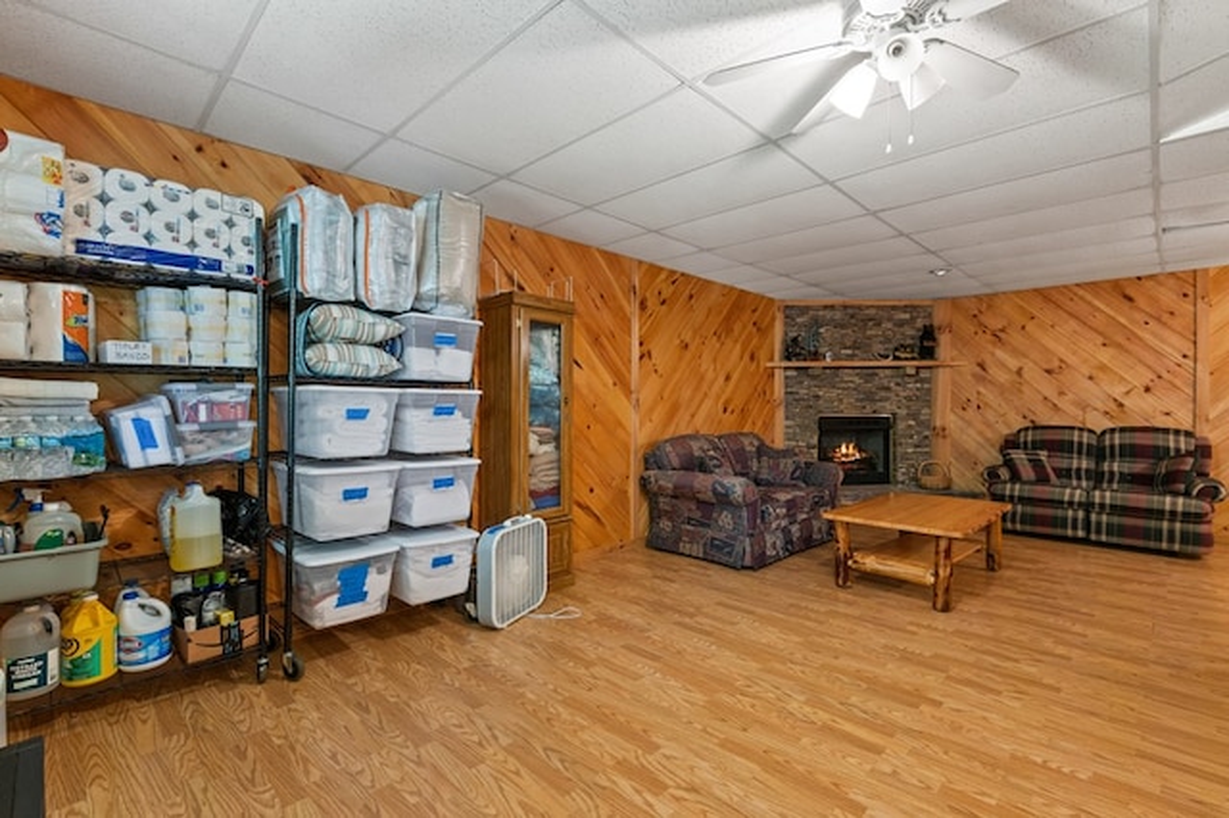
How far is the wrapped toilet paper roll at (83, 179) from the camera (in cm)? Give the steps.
Opposite edges: (79, 160), (79, 199)
Real size ~ 14.1 cm
Size in the image = 199 - 160 = 39 px
Focal length ~ 590 px
Distance = focal length * real size / size in the image = 590 * 14.1 / 39 = 213.3 cm
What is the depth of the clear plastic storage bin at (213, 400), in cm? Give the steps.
Opposite edges: (162, 394), (252, 394)
Real size ~ 36.3 cm
Size in the image = 252 - 162 = 90 px
Distance = focal length * real size / size in the image = 590 * 36.3 / 90 = 238.0 cm
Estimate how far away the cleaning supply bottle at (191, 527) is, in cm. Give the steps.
Opposite edges: (192, 481), (191, 572)
Real size ~ 36.3 cm
Size in the image = sqrt((192 - 191)**2 + (572 - 481)**2) = 91 px
Distance = focal length * real size / size in the image = 590 * 36.3 / 91 = 235.4 cm
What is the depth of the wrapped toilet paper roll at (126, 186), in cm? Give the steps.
Opposite edges: (102, 186), (149, 186)
Real size ~ 18.1 cm
Size in the image = 149 - 102 = 47 px
Distance = focal length * real size / size in the image = 590 * 18.1 / 47 = 227.2 cm
